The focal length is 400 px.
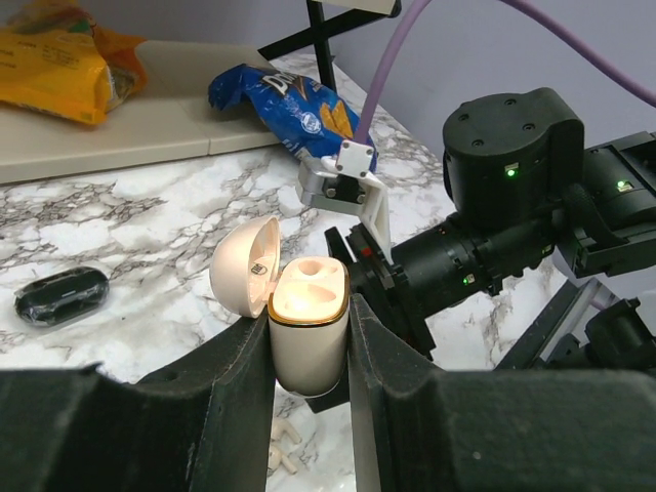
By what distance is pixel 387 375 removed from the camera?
7.5 cm

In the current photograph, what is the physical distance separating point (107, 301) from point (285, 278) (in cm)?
29.8

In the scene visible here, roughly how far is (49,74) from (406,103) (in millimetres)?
673

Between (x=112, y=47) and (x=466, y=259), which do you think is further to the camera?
(x=112, y=47)

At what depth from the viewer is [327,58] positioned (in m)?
0.666

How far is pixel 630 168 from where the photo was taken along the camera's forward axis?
0.253 m

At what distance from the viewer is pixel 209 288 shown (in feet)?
1.331

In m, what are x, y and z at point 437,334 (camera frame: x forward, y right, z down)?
(0.491, 0.130, 0.103)

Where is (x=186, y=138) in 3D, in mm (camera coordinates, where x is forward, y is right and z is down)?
(498, -180, -139)

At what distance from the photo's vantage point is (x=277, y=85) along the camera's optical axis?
0.514 metres

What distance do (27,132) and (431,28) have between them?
2.347 feet

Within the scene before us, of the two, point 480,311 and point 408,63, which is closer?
point 480,311

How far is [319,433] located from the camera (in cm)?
35.5

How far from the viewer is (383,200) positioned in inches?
9.38

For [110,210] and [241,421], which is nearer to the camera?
[241,421]

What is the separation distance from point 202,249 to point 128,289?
0.088 metres

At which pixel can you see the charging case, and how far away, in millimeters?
(309, 328), 103 millimeters

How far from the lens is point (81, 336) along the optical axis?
327 mm
